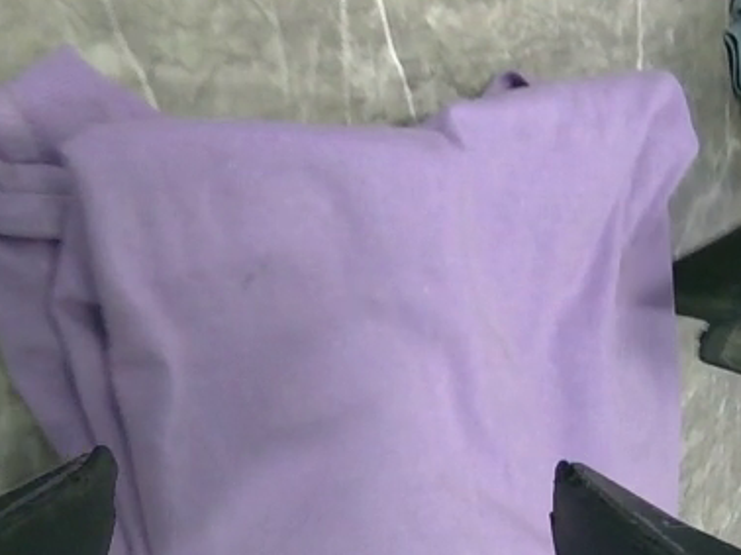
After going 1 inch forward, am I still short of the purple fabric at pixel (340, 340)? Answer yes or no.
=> yes
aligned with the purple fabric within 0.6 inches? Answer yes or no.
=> no
